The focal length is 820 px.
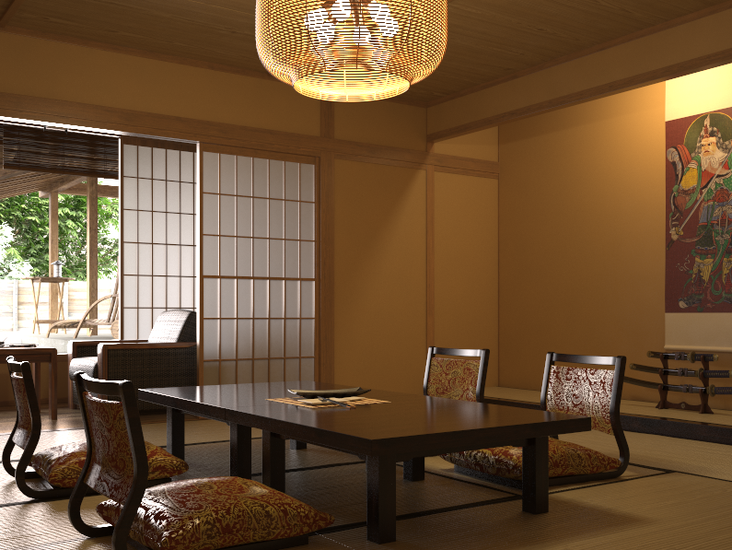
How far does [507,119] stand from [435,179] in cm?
99

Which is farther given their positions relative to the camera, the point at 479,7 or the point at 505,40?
the point at 505,40

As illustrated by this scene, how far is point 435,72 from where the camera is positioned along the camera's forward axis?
19.9ft

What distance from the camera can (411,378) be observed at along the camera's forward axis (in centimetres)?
671

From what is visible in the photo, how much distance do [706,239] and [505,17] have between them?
83.0 inches

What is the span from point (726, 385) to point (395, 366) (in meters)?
2.43

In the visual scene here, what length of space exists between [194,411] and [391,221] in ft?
11.4

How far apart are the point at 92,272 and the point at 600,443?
22.6ft

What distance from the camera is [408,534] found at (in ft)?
8.80

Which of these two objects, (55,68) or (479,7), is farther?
(55,68)

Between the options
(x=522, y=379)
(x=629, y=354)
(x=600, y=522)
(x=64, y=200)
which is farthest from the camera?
(x=64, y=200)

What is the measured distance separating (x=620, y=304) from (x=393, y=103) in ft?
7.83

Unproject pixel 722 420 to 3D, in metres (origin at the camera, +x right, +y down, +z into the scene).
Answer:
(2.15, 0.88, 4.98)

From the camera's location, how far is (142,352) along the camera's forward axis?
5.74 meters

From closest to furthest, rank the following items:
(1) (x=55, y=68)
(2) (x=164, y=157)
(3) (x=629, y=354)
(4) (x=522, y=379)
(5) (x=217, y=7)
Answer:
1. (5) (x=217, y=7)
2. (1) (x=55, y=68)
3. (3) (x=629, y=354)
4. (4) (x=522, y=379)
5. (2) (x=164, y=157)

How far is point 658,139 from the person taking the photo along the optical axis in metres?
6.06

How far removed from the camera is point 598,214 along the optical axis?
6.47m

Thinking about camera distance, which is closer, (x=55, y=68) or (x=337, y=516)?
(x=337, y=516)

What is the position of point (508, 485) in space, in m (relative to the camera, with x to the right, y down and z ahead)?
(0.61, 0.89, 3.46)

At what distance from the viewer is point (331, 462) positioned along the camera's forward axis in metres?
4.01

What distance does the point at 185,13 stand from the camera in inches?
190

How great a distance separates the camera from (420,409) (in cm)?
321

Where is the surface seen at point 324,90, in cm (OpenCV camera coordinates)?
(-19, -84, 376)
